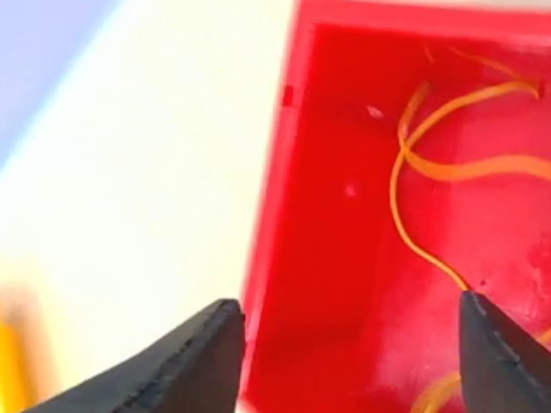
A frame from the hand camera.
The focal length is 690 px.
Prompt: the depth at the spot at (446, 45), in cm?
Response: Depth: 21 centimeters.

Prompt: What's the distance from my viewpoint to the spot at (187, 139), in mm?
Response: 365 millimeters or so.

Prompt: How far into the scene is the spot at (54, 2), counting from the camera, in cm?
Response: Around 38 centimeters.

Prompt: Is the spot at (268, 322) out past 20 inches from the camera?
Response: No

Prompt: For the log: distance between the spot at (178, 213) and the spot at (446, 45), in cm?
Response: Best guess: 19 centimeters.

